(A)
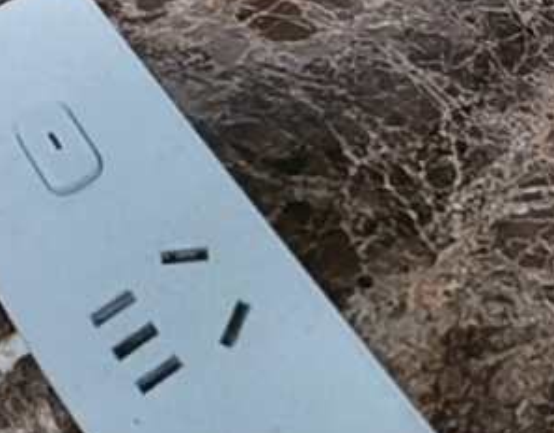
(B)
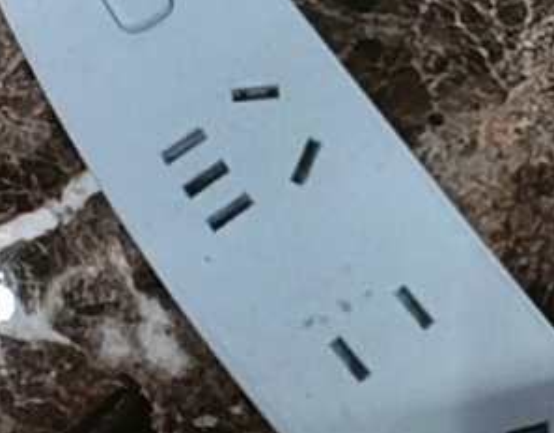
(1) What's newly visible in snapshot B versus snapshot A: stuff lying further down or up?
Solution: Down
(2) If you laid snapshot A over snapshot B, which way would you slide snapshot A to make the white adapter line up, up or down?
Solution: Up
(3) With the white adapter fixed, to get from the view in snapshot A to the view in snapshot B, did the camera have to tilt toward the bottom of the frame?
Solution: Yes
